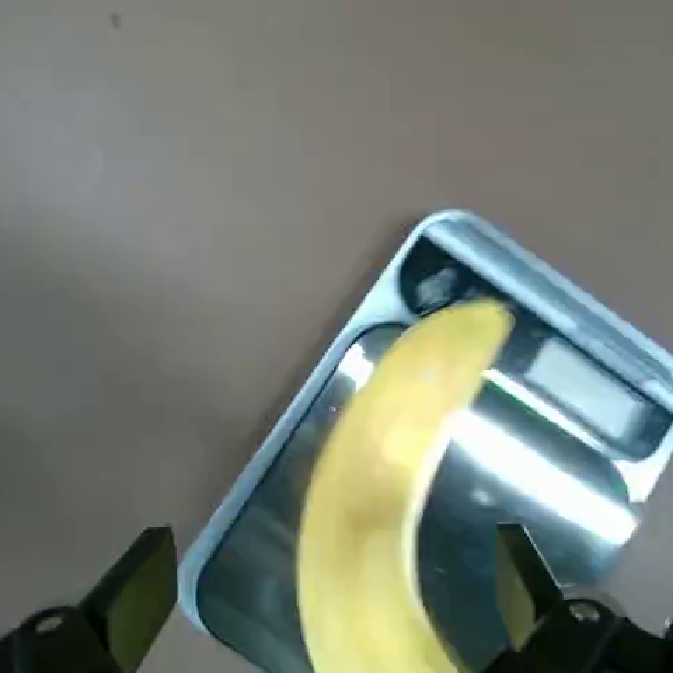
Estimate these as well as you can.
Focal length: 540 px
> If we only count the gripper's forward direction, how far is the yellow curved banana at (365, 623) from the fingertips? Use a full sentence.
To be level with the yellow curved banana at (365, 623), the gripper must still advance 14 mm.
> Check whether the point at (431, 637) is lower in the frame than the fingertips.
Yes.
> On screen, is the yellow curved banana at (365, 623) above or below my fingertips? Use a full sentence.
The yellow curved banana at (365, 623) appears below the fingertips in the image.
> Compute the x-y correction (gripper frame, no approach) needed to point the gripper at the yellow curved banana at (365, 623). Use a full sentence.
To center the yellow curved banana at (365, 623) on the tool axis, the gripper moves 7 mm right and 39 mm down.
